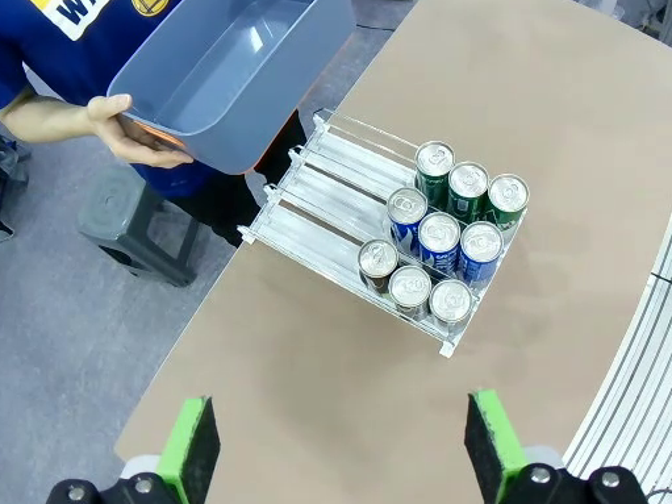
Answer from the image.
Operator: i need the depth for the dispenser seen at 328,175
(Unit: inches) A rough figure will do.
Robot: 30
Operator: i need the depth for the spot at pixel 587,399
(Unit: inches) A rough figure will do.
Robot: 23
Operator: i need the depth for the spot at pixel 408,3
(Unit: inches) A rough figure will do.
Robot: 80
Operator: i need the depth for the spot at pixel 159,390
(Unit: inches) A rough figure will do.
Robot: 28
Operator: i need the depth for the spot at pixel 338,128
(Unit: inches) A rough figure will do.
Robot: 32
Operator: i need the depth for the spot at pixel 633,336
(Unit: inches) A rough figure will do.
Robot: 28
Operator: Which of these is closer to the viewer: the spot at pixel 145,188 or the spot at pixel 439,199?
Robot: spot at pixel 439,199
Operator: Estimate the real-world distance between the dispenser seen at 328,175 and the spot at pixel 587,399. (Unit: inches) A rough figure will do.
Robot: 21
